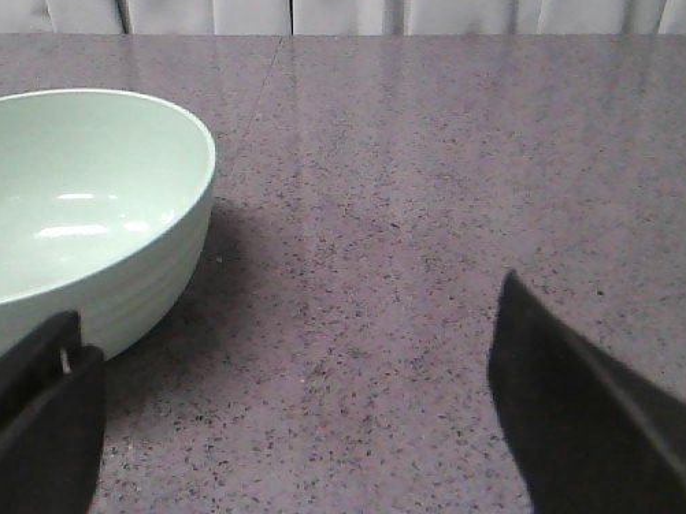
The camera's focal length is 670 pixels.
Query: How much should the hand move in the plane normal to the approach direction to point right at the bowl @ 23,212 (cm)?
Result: Left by 16.6cm, then down by 10.5cm
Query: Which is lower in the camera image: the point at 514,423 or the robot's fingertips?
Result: The point at 514,423
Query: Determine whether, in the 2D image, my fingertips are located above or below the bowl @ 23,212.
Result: Below
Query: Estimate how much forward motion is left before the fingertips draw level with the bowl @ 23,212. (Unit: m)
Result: Around 0.293m
